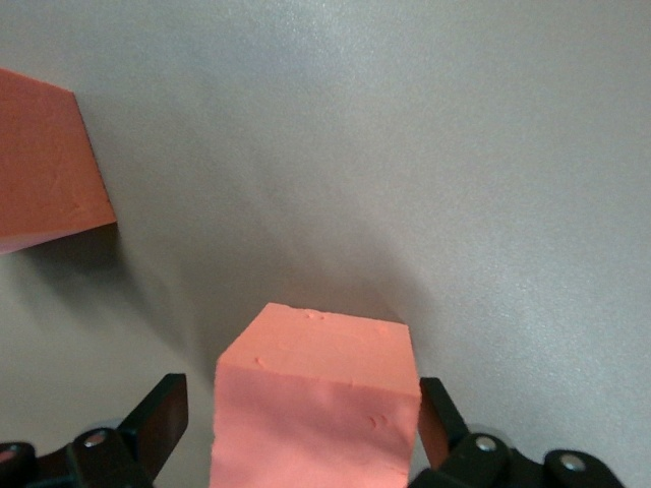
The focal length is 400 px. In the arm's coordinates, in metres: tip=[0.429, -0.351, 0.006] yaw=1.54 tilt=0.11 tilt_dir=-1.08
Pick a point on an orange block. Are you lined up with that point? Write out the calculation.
Orange block: at (53, 193)
Spot straight below the gripper: (303, 397)
Offset right in the picture ≈ -0.089 m
Offset up in the picture ≈ 0.086 m
Picture right, in the arm's axes = (cos(yaw), sin(yaw)) = (cos(1.54), sin(1.54)) = (0.031, 1.000)
Picture up, in the arm's axes = (-sin(yaw), cos(yaw)) = (-1.000, 0.031)
Move = offset right × picture right + offset up × picture up = -0.089 × (0.031, 1.000) + 0.086 × (-1.000, 0.031) = (-0.089, -0.086) m
Goal = tip + move = (0.429, -0.351) + (-0.089, -0.086) = (0.340, -0.437) m
Distance to move = √((-0.089)² + (-0.086)²) = 0.124 m
Lined up (within 0.02 m)? 0.124 ≥ 0.02, so no
